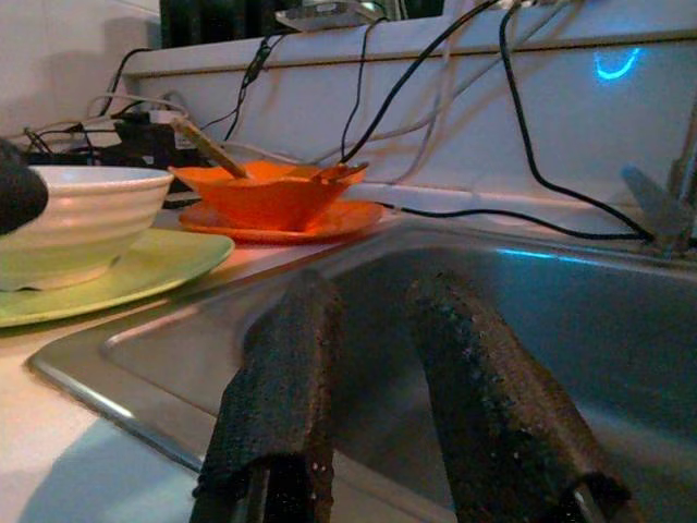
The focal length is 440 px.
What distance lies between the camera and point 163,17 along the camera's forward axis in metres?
0.788

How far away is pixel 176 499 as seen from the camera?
0.126 metres

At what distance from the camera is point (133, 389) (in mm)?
173

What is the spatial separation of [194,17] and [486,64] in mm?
537

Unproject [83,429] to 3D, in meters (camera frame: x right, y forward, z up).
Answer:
(-0.092, 0.153, -0.062)

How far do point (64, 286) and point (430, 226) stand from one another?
1.149 ft

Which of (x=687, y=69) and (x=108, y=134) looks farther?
(x=108, y=134)

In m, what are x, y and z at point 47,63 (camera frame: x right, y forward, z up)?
(-0.490, 0.720, 0.311)

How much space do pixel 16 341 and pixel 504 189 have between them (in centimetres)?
46.7

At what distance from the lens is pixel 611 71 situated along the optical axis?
423 mm

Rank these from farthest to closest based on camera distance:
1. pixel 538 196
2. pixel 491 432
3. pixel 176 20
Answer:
pixel 176 20, pixel 538 196, pixel 491 432

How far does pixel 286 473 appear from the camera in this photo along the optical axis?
5.7 cm

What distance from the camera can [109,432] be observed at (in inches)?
5.97

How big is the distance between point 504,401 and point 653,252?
0.426 meters

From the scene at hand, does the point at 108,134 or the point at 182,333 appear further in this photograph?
the point at 108,134

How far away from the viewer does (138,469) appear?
0.447 ft

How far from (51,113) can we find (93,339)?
0.695m

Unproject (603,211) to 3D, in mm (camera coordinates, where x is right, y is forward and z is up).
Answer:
(267, 447, 43)

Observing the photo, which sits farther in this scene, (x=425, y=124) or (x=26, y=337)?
(x=425, y=124)

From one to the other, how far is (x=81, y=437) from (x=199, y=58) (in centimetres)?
67.9

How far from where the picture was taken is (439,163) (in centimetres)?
53.6

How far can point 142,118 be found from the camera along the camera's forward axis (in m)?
0.693

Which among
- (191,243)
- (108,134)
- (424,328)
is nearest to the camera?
(424,328)
